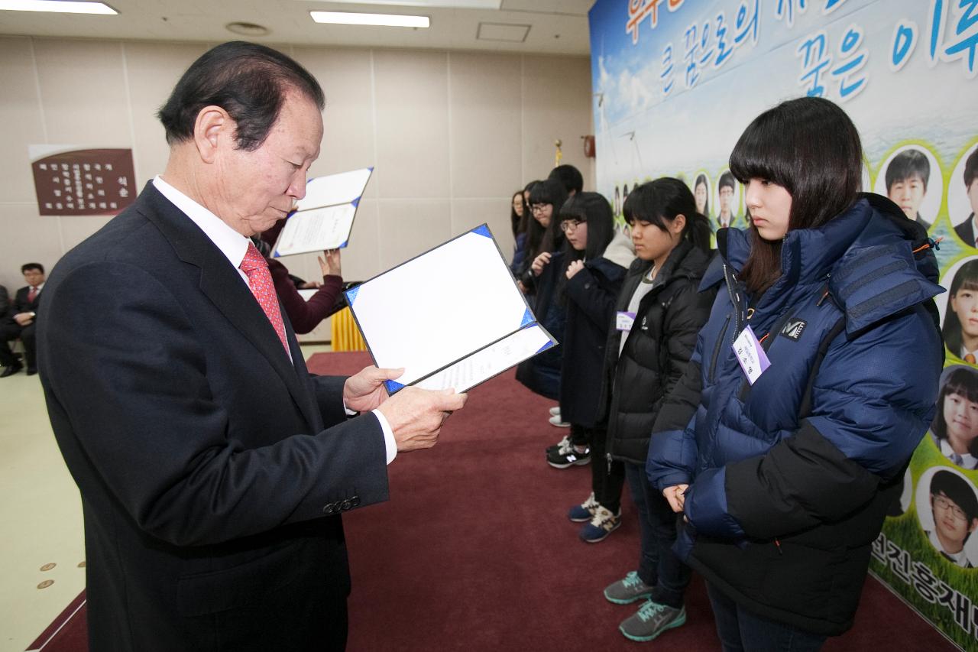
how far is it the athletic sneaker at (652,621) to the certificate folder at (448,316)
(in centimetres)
124.6 cm.
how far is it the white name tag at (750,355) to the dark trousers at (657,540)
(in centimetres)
94.5 cm.
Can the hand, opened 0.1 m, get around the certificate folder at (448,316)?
No.
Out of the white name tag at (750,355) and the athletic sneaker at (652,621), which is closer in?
The white name tag.
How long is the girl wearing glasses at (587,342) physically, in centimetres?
136.9 cm.
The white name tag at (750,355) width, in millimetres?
56 mm.
